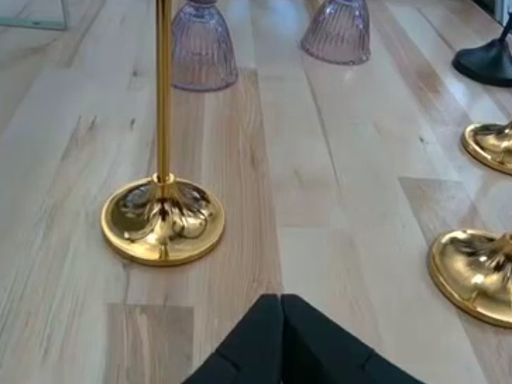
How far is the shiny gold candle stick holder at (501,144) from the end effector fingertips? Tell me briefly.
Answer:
31.3 centimetres, roughly.
